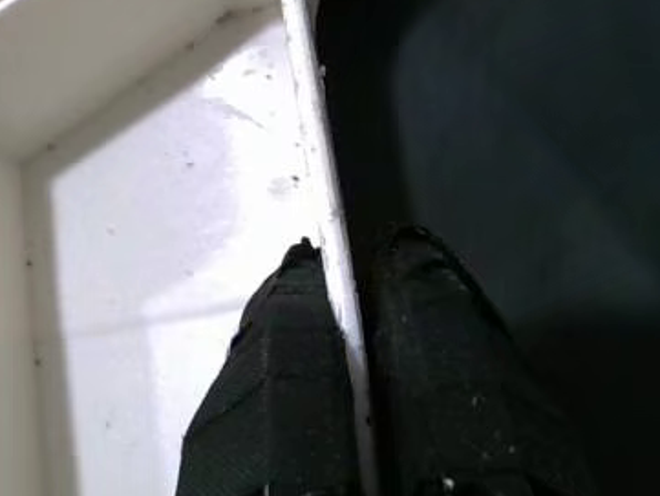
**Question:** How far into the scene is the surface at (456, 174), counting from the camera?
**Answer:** Roughly 12 centimetres.

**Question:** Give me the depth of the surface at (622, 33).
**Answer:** Estimated at 12 centimetres.

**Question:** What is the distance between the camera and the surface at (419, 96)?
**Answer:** Roughly 12 centimetres from the viewpoint.

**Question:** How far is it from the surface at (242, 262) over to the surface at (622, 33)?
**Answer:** They're about 8 centimetres apart.

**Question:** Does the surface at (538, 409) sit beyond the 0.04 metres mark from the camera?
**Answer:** yes

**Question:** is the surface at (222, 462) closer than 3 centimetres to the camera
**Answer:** no

